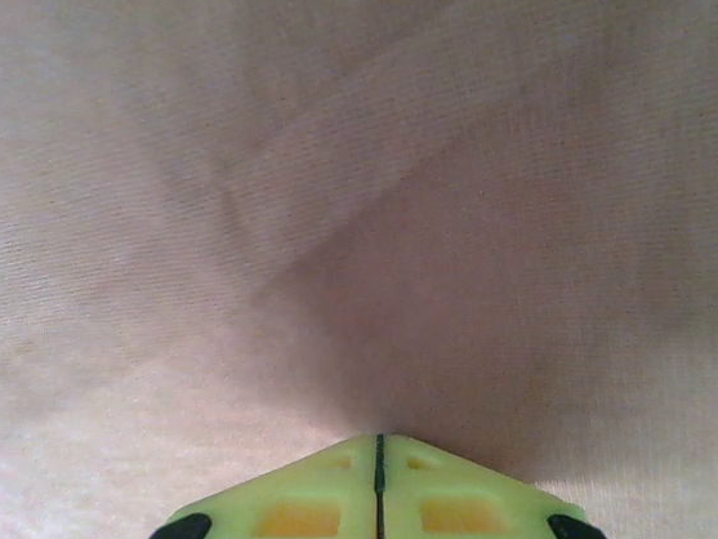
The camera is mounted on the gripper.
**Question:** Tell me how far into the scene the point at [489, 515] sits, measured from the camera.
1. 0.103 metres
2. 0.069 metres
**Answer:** 2

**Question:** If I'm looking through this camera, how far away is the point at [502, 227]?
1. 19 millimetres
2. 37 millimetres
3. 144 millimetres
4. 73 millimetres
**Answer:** 4

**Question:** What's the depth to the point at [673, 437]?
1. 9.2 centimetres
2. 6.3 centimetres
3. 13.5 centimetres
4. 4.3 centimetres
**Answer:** 1

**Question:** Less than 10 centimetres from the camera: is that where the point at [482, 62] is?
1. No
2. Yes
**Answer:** 2

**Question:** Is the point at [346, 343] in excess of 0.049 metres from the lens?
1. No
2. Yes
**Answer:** 2

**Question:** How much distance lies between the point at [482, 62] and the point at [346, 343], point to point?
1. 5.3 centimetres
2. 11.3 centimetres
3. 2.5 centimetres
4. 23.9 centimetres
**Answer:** 1

